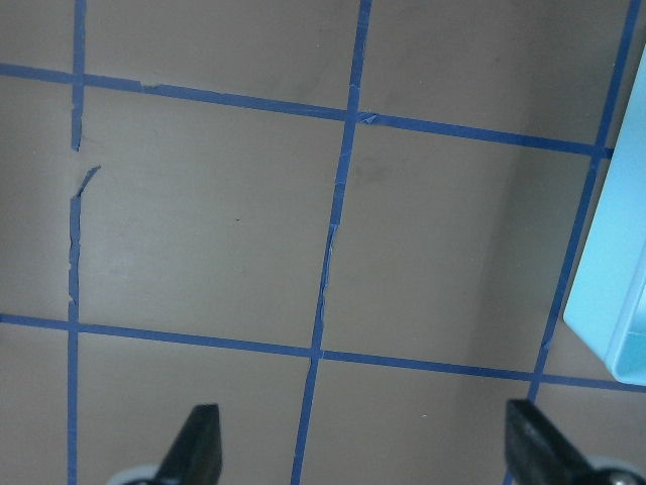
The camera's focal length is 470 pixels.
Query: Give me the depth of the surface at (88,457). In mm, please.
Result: 508
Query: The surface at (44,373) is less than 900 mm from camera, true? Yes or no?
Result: Yes.
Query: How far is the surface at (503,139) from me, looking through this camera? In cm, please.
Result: 43.6
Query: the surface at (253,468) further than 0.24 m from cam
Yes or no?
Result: Yes.
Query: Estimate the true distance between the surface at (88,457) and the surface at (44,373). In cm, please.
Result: 10.8
